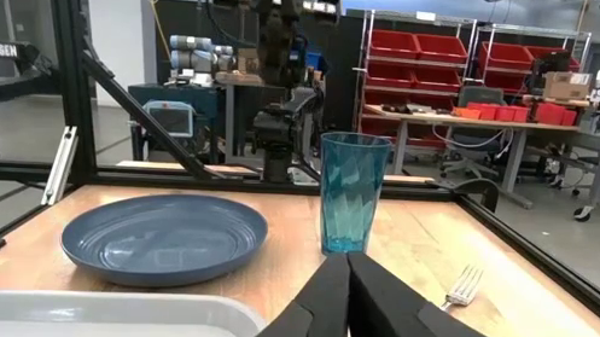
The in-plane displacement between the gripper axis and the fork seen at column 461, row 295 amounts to 16cm right and 20cm down.
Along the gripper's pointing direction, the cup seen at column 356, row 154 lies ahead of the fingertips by 35cm.
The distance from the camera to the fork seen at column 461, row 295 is 44cm.
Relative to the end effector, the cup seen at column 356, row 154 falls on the right.
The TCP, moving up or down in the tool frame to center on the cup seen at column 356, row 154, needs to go 6cm down.
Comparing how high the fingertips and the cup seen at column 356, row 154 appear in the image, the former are lower.
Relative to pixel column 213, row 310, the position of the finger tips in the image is higher.
